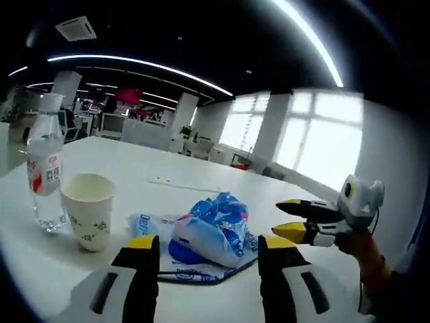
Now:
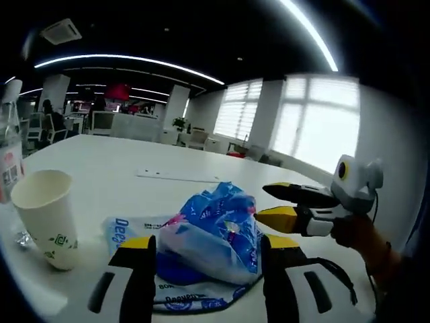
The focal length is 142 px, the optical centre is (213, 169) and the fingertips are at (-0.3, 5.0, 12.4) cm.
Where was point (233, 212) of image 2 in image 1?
[228, 214]
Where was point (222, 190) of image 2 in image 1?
[221, 198]
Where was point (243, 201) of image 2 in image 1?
[237, 207]
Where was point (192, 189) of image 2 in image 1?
[198, 196]
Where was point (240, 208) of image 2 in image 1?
[234, 212]
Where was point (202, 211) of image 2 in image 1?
[206, 212]
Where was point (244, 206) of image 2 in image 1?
[238, 212]
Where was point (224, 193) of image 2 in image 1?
[222, 200]
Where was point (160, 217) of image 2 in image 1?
[173, 215]
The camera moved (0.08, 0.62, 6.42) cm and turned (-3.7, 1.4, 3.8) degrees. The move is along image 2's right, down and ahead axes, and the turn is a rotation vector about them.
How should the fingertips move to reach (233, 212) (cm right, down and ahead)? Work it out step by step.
Match in image 1: (228, 214)
Lens distortion: small
With the camera's turn undone = (228, 214) rotated by (3.7, -1.4, -3.8) degrees = (227, 203)
Parallax in y = 203 - 212 = -9 px, too small to triangulate
Depth by eye ≈ 17.0 cm
Right of the camera ≈ 2.5 cm
Down from the camera ≈ 5.3 cm
Offset = (right, down, depth) - fingertips = (2.5, 5.3, 17.0) - (-0.3, 5.0, 12.4) = (2.8, 0.3, 4.6) cm
Is that point where the fingertips would close? no
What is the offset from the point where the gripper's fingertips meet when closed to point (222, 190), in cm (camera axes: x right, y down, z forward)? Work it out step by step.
Match in image 1: (221, 198)
Lens distortion: small
With the camera's turn undone = (221, 198) rotated by (3.7, -1.4, -3.8) degrees = (219, 188)
Parallax in x = 219 - 222 = -3 px, too small to triangulate
Depth by eye ≈ 19.4 cm
Right of the camera = (x - centre x) × depth / focal length = (222 - 213) × 19.4 / 142 = 1.2 cm
Down from the camera = (y - centre y) × depth / focal length = (190 - 169) × 19.4 / 142 = 2.9 cm
Offset = (right, down, depth) - fingertips = (1.2, 2.9, 19.4) - (-0.3, 5.0, 12.4) = (1.5, -2.1, 7.0) cm
Is that point where the fingertips would close? no
